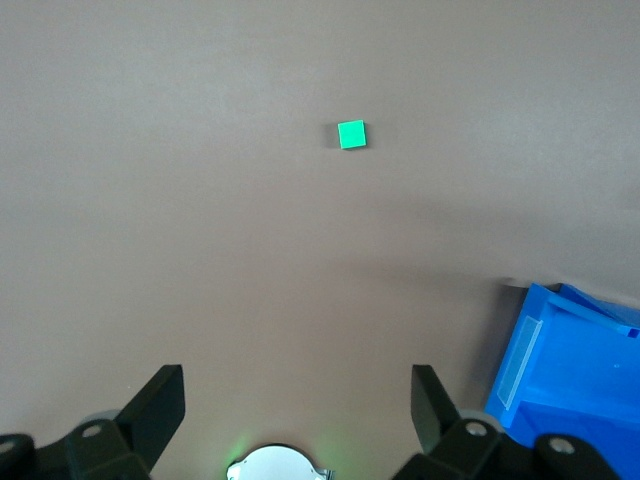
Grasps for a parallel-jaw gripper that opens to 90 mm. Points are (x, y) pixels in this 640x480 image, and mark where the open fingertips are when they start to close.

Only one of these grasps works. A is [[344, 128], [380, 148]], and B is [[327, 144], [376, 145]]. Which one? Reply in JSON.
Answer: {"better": "B", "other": "finger_hits_object"}

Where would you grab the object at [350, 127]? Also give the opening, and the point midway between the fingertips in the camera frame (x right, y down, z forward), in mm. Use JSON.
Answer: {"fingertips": [[333, 138], [370, 132]], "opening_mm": 55, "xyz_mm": [42, -160, 570]}

